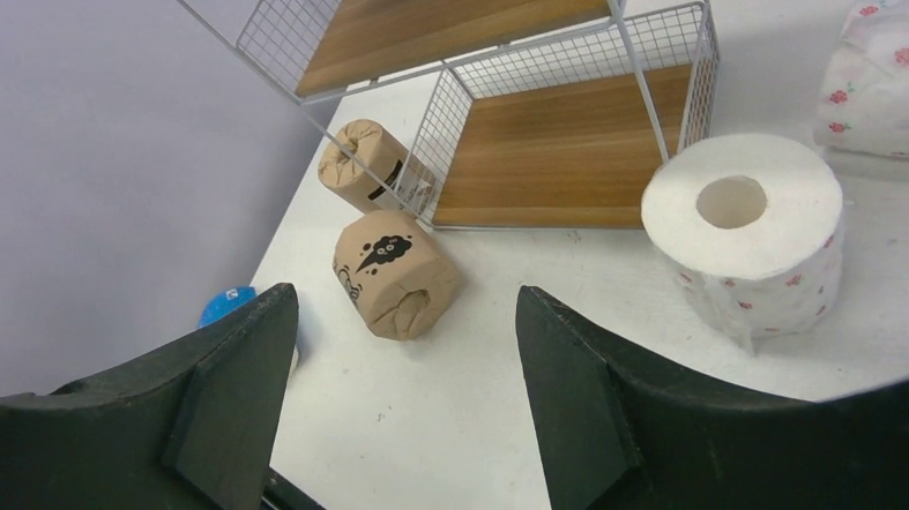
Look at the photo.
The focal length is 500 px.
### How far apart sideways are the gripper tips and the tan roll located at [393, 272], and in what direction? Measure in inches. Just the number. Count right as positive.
-0.7

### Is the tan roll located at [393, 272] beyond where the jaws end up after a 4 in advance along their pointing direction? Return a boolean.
True

